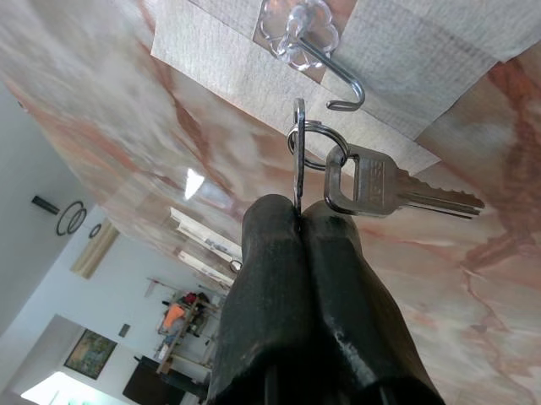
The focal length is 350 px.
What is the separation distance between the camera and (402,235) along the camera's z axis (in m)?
0.177

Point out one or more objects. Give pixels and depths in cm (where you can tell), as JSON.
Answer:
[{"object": "clear hook", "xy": [317, 59]}, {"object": "keys", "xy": [371, 185], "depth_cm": 9.7}]

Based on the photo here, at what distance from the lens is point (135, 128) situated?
219 mm

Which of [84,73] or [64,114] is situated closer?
[84,73]

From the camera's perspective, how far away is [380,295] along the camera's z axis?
6.4 centimetres

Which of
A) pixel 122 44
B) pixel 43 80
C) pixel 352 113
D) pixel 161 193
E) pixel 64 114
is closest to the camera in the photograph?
pixel 352 113

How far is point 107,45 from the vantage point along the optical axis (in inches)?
5.99

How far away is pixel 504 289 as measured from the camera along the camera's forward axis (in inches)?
6.90

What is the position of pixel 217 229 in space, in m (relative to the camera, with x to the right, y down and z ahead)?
(-0.056, 0.026, 0.332)

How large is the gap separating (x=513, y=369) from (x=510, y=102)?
0.266 m

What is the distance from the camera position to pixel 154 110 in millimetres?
185

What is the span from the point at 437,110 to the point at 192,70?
0.094 meters

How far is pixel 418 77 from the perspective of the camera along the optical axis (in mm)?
95

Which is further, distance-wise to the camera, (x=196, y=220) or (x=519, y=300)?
(x=196, y=220)

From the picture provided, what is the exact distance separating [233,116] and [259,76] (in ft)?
0.106

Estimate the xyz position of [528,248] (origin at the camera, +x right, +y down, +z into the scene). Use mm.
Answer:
(104, 19, 140)

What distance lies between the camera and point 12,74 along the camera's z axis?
24.8cm
